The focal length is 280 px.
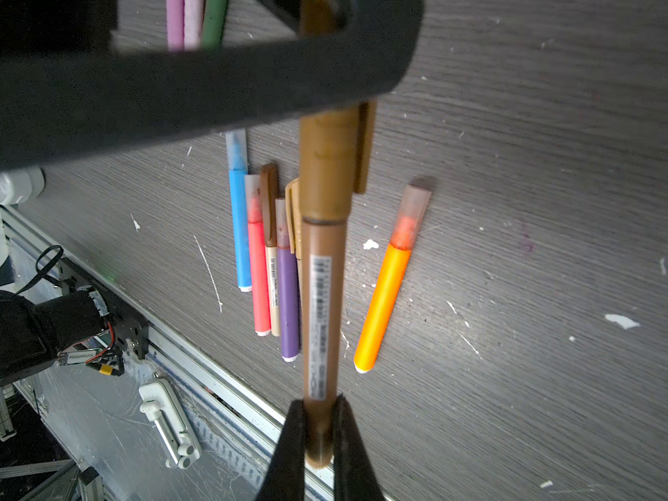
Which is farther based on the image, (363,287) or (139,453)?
(139,453)

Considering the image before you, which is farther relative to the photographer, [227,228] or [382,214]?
[227,228]

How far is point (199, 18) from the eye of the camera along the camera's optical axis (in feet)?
0.671

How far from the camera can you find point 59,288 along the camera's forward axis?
1.422ft

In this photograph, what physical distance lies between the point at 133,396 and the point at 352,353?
0.395 meters

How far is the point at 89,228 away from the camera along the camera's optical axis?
14.26 inches

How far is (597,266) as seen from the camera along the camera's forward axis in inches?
5.92

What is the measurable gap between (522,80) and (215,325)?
31.0 centimetres

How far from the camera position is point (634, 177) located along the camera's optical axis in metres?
0.137

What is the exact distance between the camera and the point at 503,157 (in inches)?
6.13

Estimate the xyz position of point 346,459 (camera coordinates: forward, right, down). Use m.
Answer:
(0.068, 0.003, 0.047)

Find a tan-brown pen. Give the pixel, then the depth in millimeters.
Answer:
(322, 304), 68 millimeters

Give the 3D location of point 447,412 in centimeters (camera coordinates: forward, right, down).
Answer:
(20.5, 8.1, 11.0)

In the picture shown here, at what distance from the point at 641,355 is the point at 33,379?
105.0cm

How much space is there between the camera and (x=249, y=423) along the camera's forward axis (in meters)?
0.310

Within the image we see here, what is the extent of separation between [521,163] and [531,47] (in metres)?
0.050

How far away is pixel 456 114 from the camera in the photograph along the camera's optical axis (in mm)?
160

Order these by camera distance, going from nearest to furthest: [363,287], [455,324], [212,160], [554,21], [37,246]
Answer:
1. [554,21]
2. [455,324]
3. [363,287]
4. [212,160]
5. [37,246]
